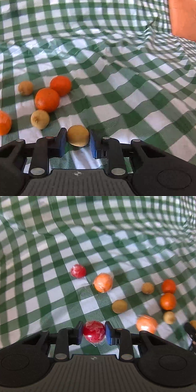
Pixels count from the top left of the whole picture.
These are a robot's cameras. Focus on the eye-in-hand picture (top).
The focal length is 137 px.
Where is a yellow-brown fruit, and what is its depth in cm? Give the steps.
Pixel: (77, 135)
Edges: (77, 146), (79, 124)
Size in pixels = √((79 − 77)² + (146 − 124)²) = 22 px
Actual size ≈ 2.2 cm
Depth = focal length × actual size / size in pixels = 137 × 2.2 / 22 = 13.7 cm
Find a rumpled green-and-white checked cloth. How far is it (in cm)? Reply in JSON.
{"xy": [116, 68], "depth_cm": 26.6}
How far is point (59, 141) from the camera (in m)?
0.100
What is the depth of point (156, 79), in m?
0.268
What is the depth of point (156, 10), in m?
0.563
